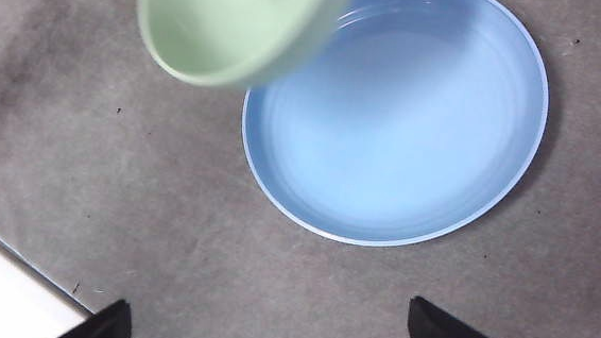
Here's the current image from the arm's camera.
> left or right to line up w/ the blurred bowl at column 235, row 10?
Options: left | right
left
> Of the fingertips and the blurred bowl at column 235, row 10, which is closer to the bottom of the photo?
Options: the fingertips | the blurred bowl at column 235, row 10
the fingertips
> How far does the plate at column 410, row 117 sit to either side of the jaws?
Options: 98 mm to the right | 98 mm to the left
98 mm to the right
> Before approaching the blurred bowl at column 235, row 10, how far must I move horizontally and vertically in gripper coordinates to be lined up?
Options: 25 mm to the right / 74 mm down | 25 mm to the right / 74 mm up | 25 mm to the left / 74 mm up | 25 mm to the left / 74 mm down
25 mm to the left / 74 mm up
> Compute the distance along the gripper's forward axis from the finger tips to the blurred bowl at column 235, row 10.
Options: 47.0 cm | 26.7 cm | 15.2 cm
26.7 cm
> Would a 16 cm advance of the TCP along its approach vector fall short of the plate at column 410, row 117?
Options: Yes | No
Yes
